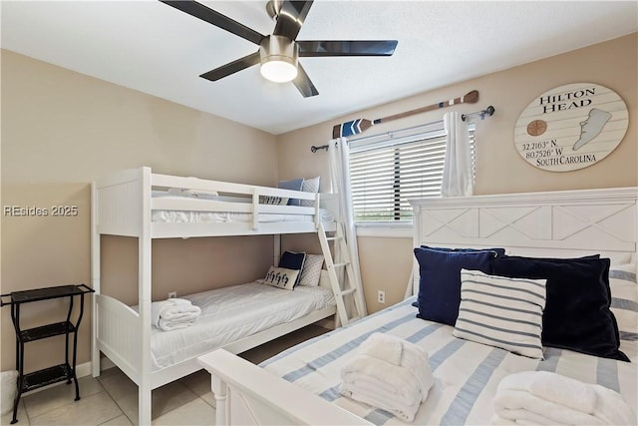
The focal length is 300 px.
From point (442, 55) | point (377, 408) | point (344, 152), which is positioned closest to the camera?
point (377, 408)

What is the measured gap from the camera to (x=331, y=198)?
3.26m

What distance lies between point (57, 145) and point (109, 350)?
1.57 meters

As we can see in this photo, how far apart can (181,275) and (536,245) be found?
2.97 meters

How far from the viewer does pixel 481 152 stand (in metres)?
2.41

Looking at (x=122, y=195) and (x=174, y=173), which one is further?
(x=174, y=173)

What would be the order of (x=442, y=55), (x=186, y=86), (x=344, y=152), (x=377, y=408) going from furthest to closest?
(x=344, y=152) → (x=186, y=86) → (x=442, y=55) → (x=377, y=408)

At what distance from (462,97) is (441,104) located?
6.6 inches

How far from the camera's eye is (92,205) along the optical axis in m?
2.38

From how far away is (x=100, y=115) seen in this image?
2463 mm

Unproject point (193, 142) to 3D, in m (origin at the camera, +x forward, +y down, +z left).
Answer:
(3.09, -0.72, 1.28)

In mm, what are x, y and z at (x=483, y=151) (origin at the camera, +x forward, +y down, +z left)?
(2408, -494, -1317)

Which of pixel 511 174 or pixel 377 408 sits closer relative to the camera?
pixel 377 408

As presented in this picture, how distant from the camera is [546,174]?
2.13 meters

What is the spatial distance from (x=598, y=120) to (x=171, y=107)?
3391 mm

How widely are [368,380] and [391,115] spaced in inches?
100.0

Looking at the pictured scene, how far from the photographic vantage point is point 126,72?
7.70 ft

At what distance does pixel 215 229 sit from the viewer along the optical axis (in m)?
2.14

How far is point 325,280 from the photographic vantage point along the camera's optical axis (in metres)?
3.19

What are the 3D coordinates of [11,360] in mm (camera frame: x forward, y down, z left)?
(2074, 1015, 2115)

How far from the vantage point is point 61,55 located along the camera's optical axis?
212cm

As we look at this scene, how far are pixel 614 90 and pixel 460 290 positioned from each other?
1.64 metres

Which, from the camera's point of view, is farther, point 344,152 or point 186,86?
point 344,152
